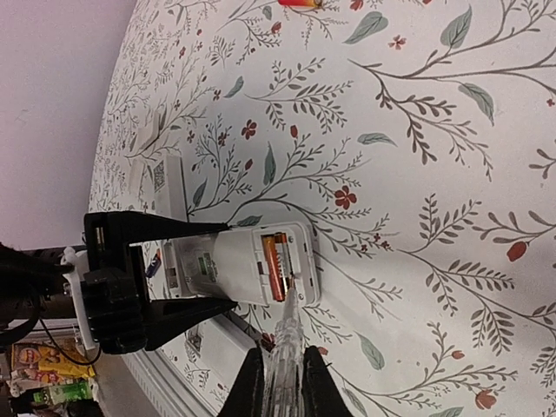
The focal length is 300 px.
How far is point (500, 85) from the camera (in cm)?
11.3
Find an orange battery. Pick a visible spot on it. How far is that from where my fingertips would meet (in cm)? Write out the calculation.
Where the fingertips would meet: at (283, 359), depth: about 9.3 cm
Orange battery: at (269, 245), depth: about 18.4 cm
Forward = object depth - fingertip depth = 18.4 - 9.3 = 9.1 cm
Right of the fingertips: about -0.7 cm
Down from the fingertips: about -2.9 cm
Straight-line distance = sqrt(forward^2 + right^2 + down^2) = sqrt(9.1^2 + (-0.7)^2 + (-2.9)^2) = 9.6 cm
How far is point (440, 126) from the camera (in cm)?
13.6
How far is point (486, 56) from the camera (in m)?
0.12
